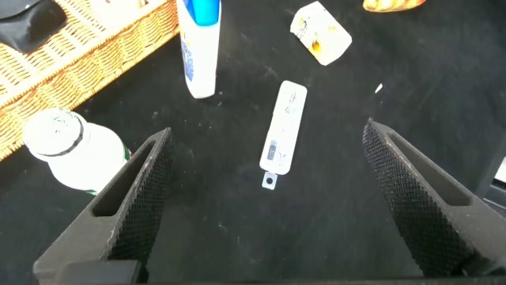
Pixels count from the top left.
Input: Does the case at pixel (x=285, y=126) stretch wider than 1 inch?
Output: yes
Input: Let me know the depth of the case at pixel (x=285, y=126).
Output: 12.9 inches
